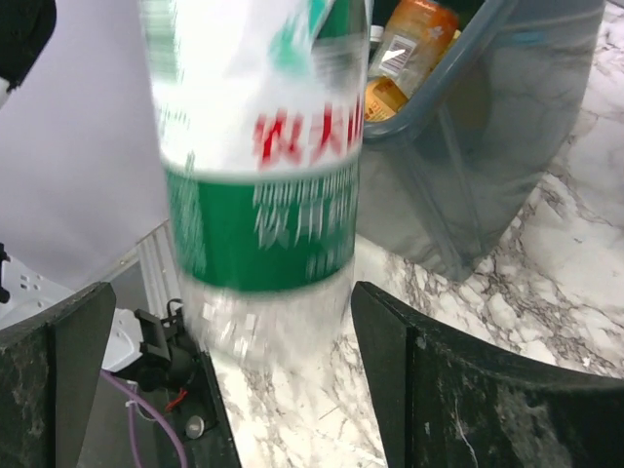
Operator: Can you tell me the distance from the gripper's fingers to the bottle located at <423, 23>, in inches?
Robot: Roughly 15.2in.
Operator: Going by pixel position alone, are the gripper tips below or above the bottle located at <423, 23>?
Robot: Below.
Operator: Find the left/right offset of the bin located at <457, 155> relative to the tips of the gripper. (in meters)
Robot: Right by 0.149m.
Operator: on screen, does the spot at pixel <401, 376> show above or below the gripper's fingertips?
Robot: Below.
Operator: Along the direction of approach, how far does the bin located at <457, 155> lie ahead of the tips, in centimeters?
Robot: Roughly 14.0cm.
